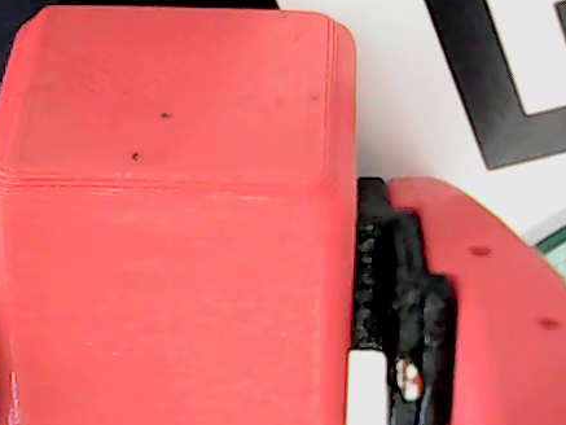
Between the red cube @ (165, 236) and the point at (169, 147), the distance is 11 millimetres.
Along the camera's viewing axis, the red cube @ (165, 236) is 104 millimetres out.
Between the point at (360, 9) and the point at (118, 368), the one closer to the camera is the point at (118, 368).
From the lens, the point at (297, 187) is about 101 millimetres away.
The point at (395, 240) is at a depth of 112 millimetres.
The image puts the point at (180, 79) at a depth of 112 millimetres.
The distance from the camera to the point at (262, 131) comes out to 107 millimetres.
